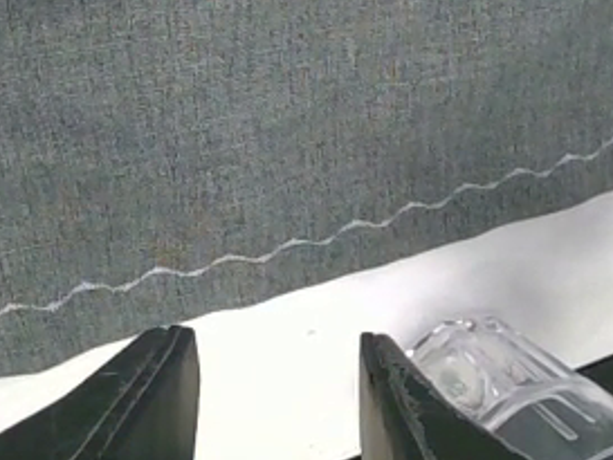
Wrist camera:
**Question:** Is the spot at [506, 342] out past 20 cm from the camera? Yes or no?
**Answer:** Yes

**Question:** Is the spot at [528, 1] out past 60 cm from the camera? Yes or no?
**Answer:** No

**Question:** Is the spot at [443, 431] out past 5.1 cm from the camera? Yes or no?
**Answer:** Yes

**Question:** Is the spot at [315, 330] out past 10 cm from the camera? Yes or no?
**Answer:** Yes

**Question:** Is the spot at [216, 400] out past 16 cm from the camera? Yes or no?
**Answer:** Yes

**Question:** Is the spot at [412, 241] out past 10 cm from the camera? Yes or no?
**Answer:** Yes

